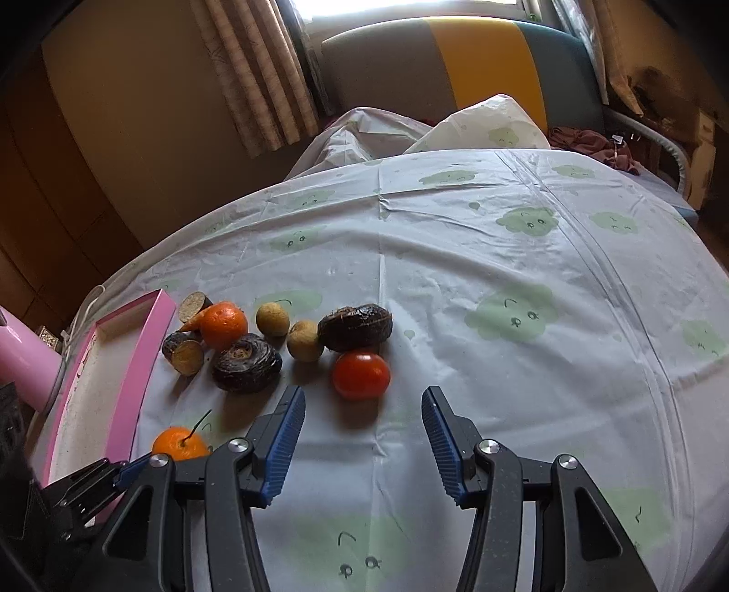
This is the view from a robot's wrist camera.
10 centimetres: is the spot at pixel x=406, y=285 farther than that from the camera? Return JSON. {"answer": true}
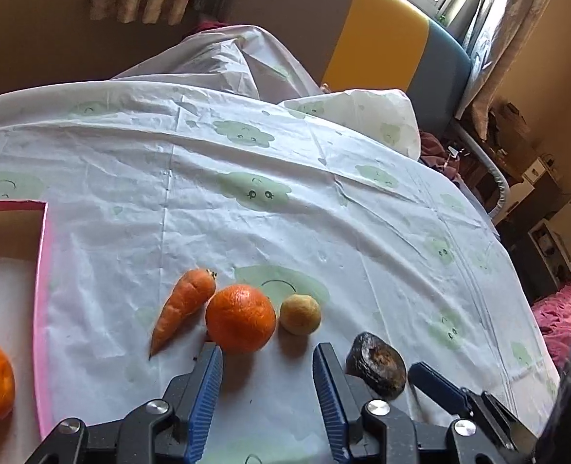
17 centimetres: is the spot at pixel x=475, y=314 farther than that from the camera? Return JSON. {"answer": true}
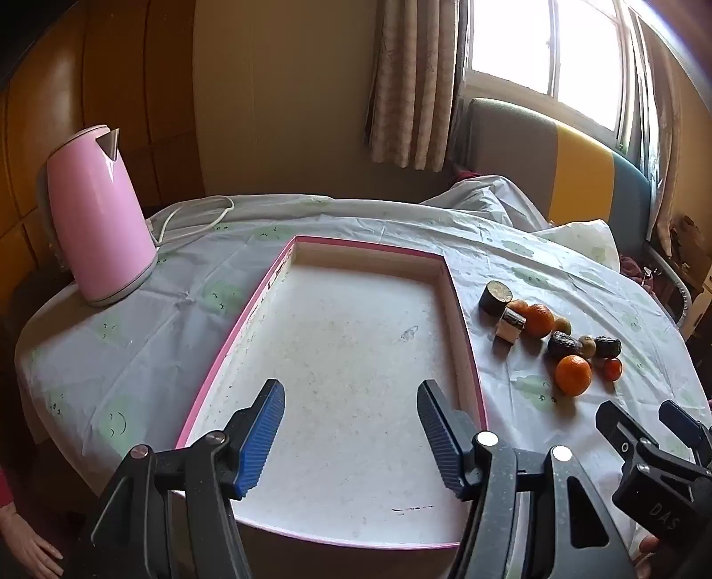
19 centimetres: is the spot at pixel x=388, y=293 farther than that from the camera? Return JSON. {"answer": true}
